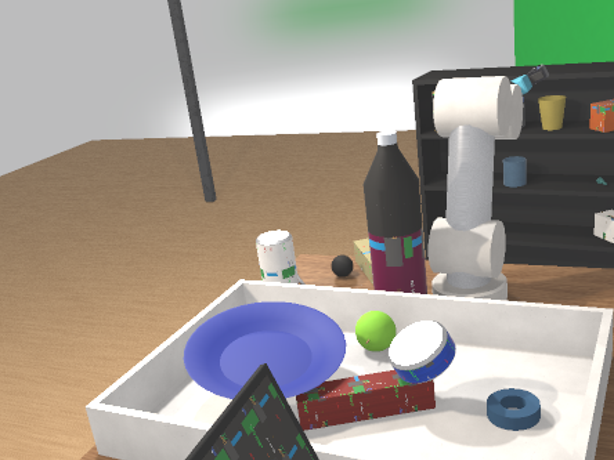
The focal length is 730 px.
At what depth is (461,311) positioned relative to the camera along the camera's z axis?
109.2 centimetres

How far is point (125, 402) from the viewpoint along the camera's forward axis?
98.9cm

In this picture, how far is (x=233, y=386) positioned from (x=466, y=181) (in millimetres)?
503

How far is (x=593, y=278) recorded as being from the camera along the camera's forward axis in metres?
1.268

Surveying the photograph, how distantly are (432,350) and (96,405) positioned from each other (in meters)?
0.437

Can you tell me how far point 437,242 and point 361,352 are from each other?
22.9 cm

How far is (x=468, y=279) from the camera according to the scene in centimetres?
120.8

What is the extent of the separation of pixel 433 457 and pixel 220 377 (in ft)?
1.003

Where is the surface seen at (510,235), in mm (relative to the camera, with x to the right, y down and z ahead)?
(682, 20, 2444)

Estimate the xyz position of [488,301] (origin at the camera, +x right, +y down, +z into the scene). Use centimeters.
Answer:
(26.7, 10.6, 107.1)

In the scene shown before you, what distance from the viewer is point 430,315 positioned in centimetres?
111.7

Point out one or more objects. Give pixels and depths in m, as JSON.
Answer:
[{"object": "plate", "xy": [268, 339], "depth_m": 1.070}, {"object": "box", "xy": [363, 399], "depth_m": 0.943}, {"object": "can", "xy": [277, 257], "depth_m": 1.298}]

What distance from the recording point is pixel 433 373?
0.917m

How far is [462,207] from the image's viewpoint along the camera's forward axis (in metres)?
1.189

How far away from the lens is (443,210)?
266.5 centimetres
